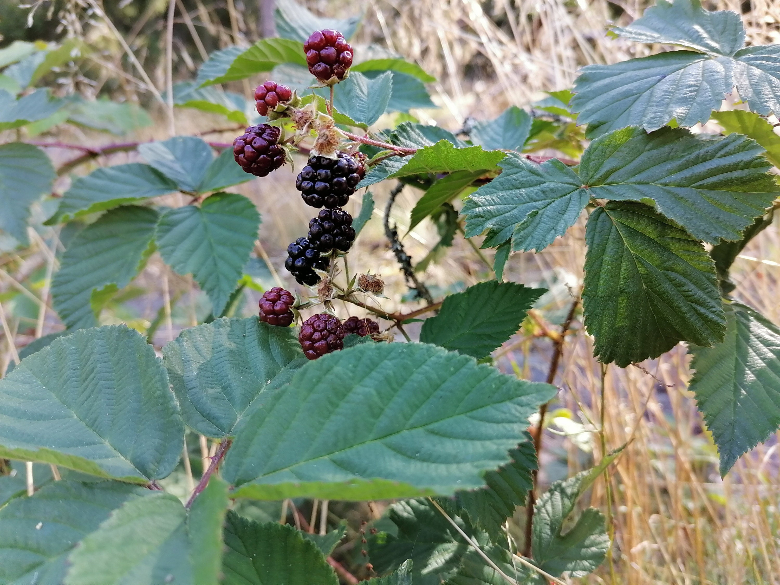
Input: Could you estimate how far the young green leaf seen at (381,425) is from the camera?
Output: The depth is 15.6 centimetres.
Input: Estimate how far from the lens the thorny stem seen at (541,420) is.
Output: Close to 27.3 centimetres.
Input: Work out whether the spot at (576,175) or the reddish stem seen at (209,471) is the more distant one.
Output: My answer is the spot at (576,175).
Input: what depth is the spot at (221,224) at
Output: Around 29.6 centimetres.
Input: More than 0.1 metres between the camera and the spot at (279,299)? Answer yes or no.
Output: Yes
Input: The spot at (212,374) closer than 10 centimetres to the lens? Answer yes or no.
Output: No
